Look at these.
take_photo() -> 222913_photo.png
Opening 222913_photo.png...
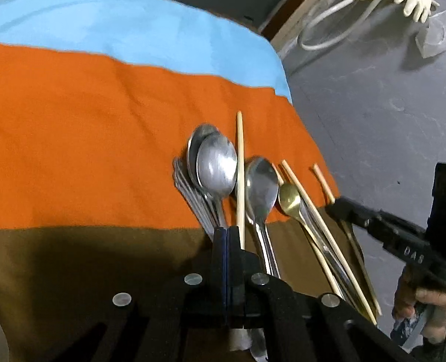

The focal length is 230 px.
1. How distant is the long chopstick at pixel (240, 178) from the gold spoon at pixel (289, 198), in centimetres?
5.5 cm.
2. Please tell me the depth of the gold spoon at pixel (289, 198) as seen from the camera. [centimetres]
19.7 cm.
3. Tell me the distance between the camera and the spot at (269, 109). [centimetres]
27.2 cm.
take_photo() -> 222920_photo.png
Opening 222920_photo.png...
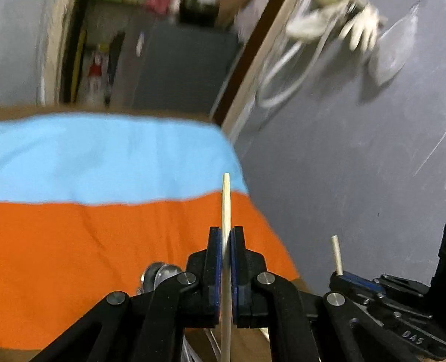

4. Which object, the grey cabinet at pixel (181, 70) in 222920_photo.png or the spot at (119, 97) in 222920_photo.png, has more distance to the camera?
The spot at (119, 97) in 222920_photo.png.
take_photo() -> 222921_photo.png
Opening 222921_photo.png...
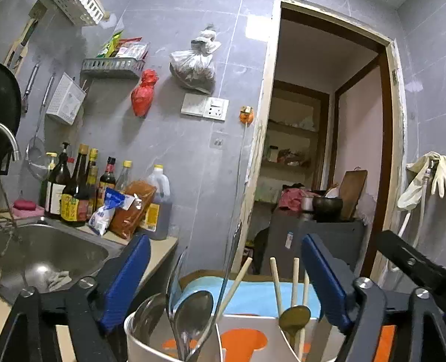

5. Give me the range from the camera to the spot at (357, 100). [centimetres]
154.9 cm.
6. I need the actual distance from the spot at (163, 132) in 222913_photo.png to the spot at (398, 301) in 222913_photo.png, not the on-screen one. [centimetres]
30.3 cm.
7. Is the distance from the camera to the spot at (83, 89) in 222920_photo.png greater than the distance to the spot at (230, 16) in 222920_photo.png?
Yes.
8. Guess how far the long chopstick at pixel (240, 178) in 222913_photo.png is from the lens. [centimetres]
17.4 cm.
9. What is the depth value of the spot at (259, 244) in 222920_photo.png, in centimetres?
28.9 cm.
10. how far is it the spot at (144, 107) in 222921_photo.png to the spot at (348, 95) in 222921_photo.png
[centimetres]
177.4 cm.
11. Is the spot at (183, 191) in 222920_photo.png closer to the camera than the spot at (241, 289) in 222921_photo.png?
Yes.
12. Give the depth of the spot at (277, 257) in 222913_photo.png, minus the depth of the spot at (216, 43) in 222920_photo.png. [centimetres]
-80.4 cm.
